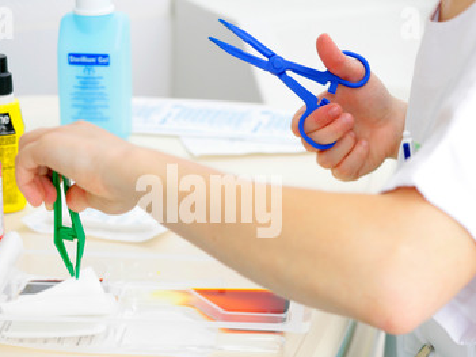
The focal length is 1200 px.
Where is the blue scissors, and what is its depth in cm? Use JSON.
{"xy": [286, 79], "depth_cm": 96.3}
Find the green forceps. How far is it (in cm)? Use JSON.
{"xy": [65, 230], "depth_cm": 88.5}
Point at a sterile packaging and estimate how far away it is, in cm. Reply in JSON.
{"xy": [124, 306], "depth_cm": 88.8}
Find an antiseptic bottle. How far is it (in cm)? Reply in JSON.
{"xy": [4, 125], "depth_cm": 102.8}
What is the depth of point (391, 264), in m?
0.71
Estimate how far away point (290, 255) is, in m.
0.73
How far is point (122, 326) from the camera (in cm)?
85.9
